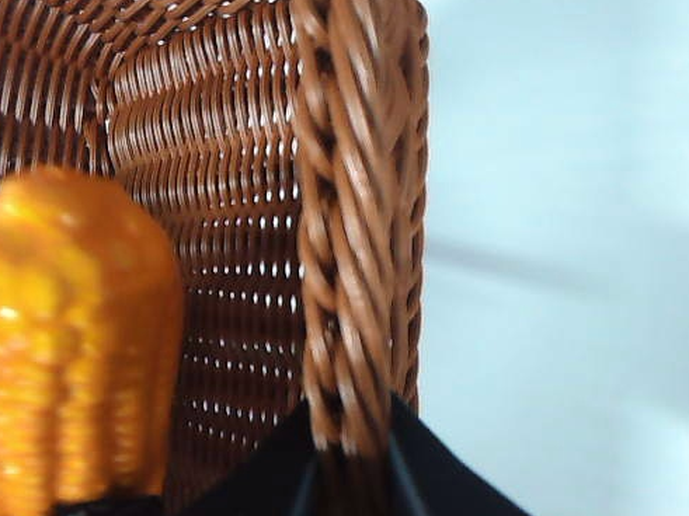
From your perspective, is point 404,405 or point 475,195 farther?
point 475,195

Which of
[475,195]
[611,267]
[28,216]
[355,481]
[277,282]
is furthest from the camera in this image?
[475,195]

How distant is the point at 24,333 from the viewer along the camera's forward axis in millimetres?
159

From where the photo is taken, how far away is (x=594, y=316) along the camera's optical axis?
25.5 cm

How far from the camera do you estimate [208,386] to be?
0.692ft

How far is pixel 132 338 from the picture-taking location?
0.175 metres

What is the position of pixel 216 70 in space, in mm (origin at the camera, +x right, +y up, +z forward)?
(-42, 62, 214)

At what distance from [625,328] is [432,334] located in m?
0.087

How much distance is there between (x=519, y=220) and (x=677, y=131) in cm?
7.0

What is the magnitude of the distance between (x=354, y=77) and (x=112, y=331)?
10.5 centimetres

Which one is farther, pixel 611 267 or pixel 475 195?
pixel 475 195

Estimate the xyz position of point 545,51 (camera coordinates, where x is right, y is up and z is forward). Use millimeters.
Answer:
(91, 94, 290)

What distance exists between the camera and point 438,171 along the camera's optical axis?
1.035 ft

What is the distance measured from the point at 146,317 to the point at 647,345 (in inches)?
7.16

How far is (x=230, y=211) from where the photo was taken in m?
0.207

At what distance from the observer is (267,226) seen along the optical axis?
0.198 meters

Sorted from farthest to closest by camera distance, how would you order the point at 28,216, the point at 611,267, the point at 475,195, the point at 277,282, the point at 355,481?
the point at 475,195
the point at 611,267
the point at 277,282
the point at 28,216
the point at 355,481

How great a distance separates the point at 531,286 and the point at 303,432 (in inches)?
7.48

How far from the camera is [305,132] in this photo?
0.107 meters

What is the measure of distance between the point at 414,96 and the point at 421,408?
0.672 ft

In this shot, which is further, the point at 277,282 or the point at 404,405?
the point at 277,282

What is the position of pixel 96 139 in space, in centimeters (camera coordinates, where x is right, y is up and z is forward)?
(-9.5, 4.5, 24.6)

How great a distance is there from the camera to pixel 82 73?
0.242 meters
